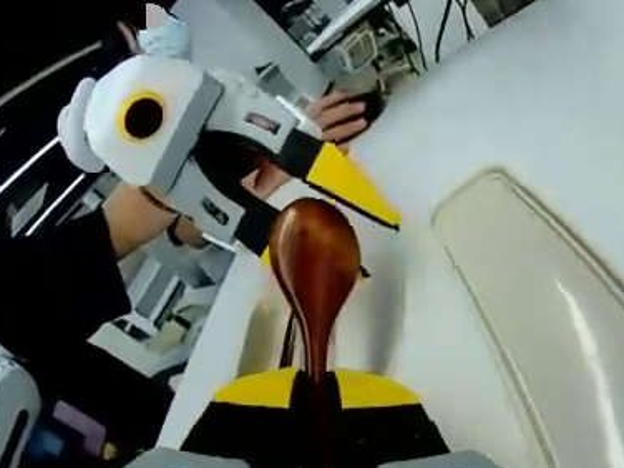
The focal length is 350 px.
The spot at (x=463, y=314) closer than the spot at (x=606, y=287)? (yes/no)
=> no
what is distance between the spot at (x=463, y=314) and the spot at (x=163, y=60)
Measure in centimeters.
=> 18.9
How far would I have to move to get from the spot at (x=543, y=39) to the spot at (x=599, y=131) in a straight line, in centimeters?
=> 15.9
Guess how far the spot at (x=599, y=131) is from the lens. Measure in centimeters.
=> 13.0
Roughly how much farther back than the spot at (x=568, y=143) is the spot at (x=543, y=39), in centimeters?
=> 7.7
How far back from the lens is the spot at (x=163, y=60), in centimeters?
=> 15.2
